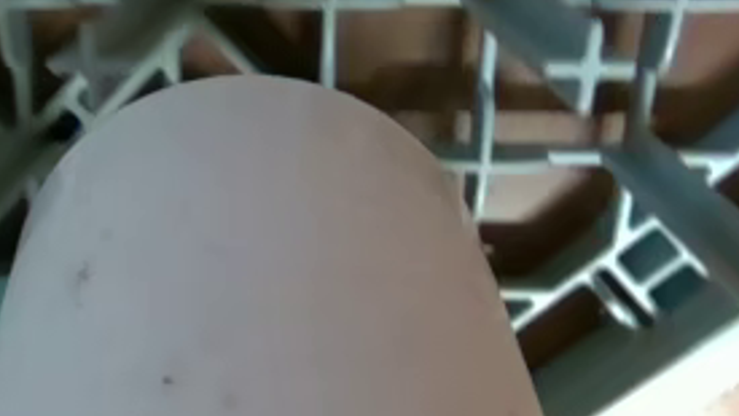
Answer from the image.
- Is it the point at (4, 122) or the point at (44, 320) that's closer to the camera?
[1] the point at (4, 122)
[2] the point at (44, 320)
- [2]
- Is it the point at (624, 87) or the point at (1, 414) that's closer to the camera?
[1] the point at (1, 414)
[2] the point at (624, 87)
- [1]
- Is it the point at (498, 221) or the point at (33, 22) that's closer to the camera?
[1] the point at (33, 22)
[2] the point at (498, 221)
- [1]
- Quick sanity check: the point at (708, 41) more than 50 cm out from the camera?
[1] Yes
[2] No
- [2]
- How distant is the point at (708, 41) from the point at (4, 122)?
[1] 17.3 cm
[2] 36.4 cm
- [1]
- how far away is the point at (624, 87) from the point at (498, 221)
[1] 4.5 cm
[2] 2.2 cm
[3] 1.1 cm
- [1]
